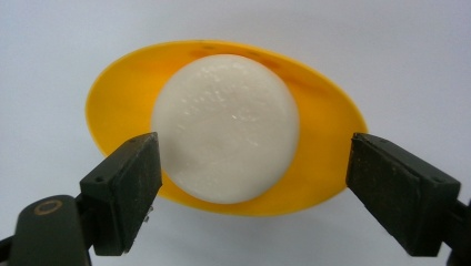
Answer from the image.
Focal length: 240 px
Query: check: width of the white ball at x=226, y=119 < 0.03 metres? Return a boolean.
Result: False
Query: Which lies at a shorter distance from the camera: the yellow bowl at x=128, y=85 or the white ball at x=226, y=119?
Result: white ball
